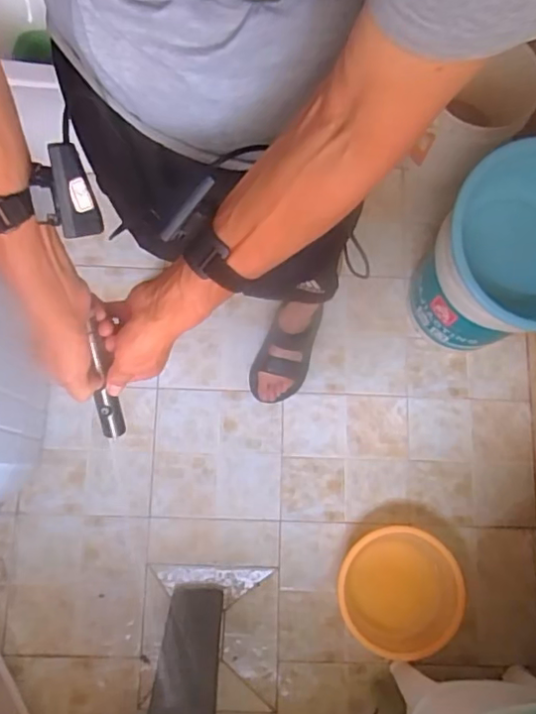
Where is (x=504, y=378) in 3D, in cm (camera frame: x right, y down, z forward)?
(55.9, 5.1, 137.2)

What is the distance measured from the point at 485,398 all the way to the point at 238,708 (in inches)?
34.66

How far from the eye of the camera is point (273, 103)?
1.561 feet

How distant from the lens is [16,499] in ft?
3.997

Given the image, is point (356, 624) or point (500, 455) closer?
point (356, 624)

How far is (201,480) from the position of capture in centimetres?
130.0

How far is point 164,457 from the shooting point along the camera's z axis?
1.293 meters

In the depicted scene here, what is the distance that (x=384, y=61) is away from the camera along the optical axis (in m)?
0.312

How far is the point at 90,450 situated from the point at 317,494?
52.3cm

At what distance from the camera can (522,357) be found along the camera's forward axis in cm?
139.2

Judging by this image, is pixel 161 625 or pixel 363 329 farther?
pixel 363 329

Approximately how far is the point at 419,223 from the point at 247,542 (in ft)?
2.838

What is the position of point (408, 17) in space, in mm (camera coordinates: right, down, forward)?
(67, -163, 283)

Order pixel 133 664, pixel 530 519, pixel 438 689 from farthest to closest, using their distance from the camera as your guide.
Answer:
pixel 530 519, pixel 133 664, pixel 438 689

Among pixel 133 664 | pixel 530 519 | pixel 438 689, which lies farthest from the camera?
pixel 530 519

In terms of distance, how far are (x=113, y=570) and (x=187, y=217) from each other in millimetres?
965

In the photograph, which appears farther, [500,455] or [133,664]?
[500,455]

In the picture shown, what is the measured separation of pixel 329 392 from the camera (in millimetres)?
1376

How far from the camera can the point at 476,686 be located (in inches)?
41.00

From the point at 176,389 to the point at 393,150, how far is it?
1061mm

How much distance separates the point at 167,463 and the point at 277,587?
0.366 meters

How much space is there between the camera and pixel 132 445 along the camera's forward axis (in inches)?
50.70

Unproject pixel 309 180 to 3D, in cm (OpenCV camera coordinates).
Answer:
(2.7, -11.8, 39.1)
